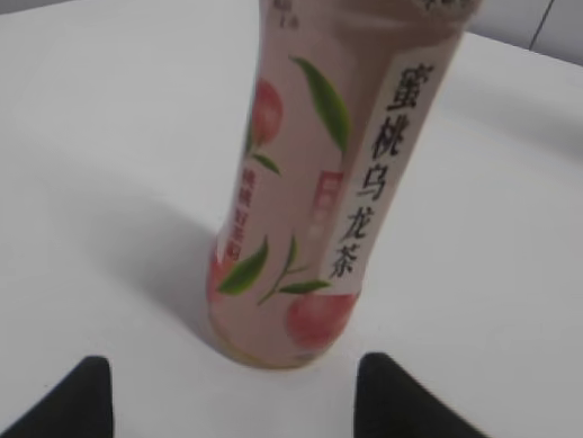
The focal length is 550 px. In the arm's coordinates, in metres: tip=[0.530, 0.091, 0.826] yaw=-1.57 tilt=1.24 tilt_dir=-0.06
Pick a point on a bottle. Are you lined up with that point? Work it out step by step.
Bottle: pixel (342, 172)
Spot straight below the gripper: below the image
Gap right in the image ≈ 0.032 m
Gap up in the image ≈ 0.074 m
Image right, in the arm's axes = (cos(yaw), sin(yaw)) = (cos(-1.57), sin(-1.57)) = (0.001, -1.000)
Image up, in the arm's axes = (-sin(yaw), cos(yaw)) = (1.000, 0.001)
Move = gap right * image right + gap up * image up = 0.032 * (0.001, -1.000) + 0.074 * (1.000, 0.001) = (0.074, -0.032) m
Target = tip + move = (0.530, 0.091) + (0.074, -0.032) = (0.604, 0.059) m
Length of the move = sqrt(0.074^2 + (-0.032)^2) = 0.081 m
Lined up (within 0.02 m)? 0.081 >= 0.02, so no
